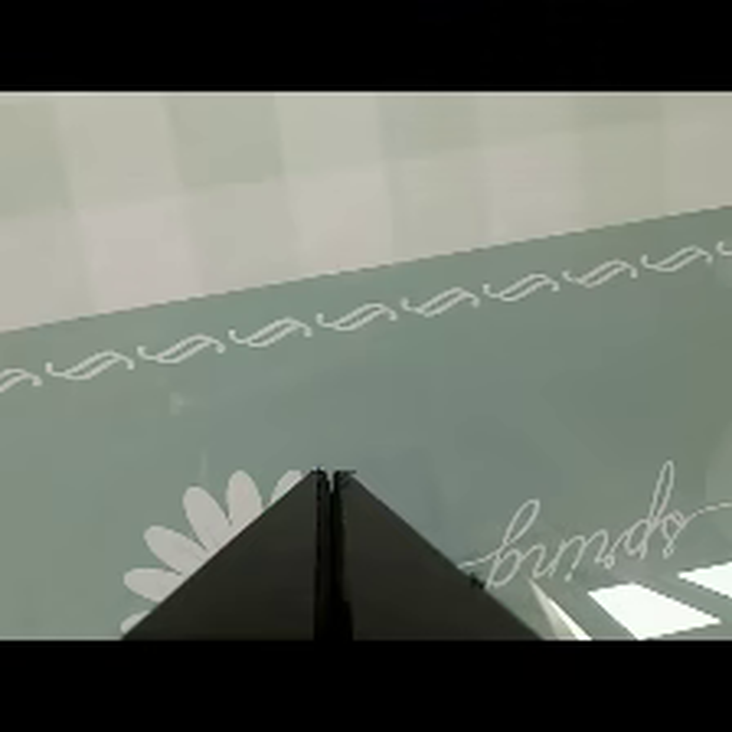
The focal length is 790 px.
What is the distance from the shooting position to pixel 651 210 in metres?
0.324

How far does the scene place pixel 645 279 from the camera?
329 mm

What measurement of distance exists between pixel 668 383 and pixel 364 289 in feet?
0.461

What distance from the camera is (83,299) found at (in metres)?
0.292

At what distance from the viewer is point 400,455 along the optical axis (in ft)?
1.066

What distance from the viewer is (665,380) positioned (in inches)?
13.34

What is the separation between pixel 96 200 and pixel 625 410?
23.2cm

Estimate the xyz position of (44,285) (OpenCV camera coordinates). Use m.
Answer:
(-0.109, -0.034, 0.289)

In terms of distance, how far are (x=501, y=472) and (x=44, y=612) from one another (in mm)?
195

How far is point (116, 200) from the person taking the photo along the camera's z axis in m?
0.288

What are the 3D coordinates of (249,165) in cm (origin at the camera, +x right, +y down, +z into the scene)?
(-3.4, -8.0, 29.4)

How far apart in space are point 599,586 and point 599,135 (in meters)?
0.195

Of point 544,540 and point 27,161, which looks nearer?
point 27,161

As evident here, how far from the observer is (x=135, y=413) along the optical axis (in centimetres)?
30.4

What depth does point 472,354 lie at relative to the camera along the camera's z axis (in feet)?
1.057

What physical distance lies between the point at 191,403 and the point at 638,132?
0.210 metres

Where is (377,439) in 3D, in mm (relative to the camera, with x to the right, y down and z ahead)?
(15, 25, 322)

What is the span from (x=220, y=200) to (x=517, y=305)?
0.126 m

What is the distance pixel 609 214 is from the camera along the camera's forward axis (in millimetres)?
321
